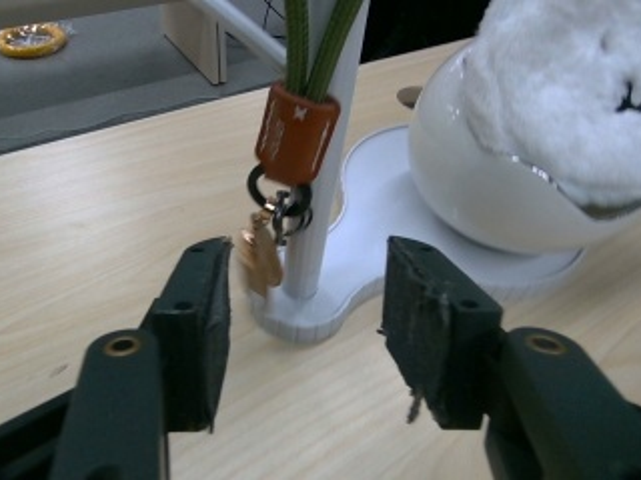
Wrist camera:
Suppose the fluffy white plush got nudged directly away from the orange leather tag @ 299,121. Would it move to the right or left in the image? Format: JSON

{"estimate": "right"}

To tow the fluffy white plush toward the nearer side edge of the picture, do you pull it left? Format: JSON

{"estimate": "no"}

